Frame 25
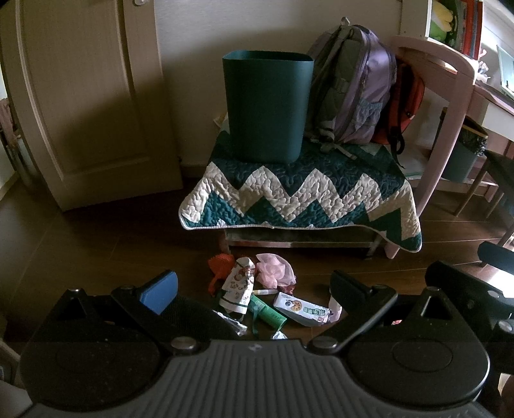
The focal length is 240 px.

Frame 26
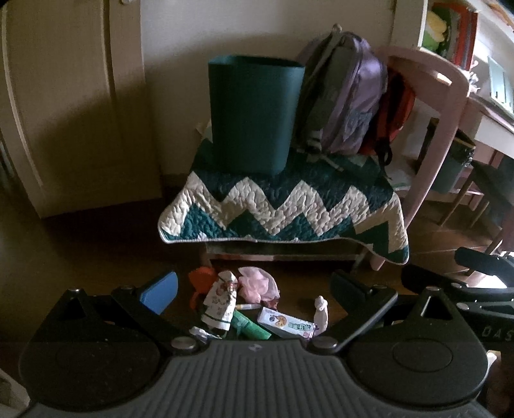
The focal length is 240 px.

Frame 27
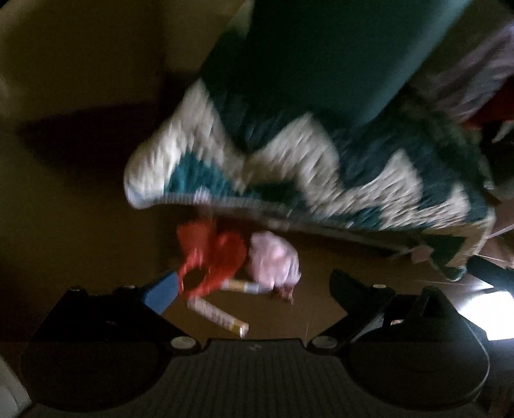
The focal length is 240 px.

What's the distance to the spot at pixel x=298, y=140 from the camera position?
263 mm
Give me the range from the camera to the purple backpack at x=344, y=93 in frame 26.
585 mm
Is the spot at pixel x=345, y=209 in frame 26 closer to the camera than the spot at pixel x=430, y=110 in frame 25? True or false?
True
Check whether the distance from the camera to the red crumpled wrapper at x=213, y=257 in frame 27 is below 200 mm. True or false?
False
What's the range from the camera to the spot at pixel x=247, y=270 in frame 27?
544 mm
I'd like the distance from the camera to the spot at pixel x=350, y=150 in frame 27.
270 mm
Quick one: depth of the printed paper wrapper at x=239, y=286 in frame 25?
747 mm
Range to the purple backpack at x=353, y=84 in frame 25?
583 mm
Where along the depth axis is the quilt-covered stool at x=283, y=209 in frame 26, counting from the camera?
613 mm
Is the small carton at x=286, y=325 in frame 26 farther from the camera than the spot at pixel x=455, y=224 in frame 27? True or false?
True
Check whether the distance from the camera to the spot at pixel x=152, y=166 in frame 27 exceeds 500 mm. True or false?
False
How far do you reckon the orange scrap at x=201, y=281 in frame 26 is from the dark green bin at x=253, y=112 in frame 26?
547 mm
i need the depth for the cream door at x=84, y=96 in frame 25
714 mm
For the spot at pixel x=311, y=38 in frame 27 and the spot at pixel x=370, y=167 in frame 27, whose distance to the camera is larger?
The spot at pixel x=370, y=167 in frame 27
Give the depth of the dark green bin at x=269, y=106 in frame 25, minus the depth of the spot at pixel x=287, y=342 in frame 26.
464 mm
